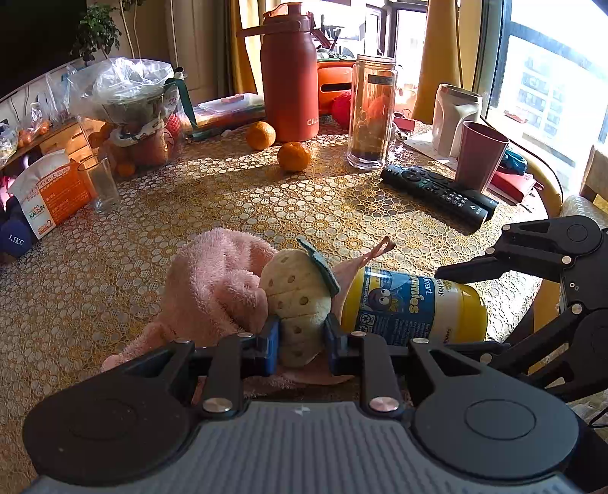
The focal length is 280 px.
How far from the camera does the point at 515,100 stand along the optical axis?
1.68 metres

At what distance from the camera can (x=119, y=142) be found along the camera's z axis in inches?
15.39

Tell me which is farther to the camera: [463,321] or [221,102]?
[221,102]

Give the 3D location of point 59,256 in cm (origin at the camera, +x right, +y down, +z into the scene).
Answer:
(-33.1, 0.5, 28.7)

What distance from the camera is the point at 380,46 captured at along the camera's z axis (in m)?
2.15

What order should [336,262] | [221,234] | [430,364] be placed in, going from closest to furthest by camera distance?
1. [430,364]
2. [221,234]
3. [336,262]

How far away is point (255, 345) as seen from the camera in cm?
10.2

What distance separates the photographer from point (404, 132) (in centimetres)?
56.9

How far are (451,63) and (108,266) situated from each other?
1073mm

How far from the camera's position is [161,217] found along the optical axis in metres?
0.34

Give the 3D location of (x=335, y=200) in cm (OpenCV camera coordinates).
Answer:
(4.5, -6.8, 35.9)

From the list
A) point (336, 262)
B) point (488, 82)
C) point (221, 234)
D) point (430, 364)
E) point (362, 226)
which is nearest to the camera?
point (430, 364)

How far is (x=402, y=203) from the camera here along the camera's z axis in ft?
1.17

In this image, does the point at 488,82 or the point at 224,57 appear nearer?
the point at 488,82

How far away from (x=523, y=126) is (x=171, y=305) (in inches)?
102.94

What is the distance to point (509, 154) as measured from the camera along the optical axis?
0.40 meters

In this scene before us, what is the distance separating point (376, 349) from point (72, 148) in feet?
5.48

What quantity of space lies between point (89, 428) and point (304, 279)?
0.11m

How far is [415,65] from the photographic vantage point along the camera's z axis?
2.18 metres

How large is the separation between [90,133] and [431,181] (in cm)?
57.0

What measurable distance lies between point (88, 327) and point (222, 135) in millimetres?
458

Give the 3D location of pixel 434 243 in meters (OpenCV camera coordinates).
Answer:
(0.153, -0.012, 0.301)

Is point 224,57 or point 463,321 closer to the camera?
point 463,321
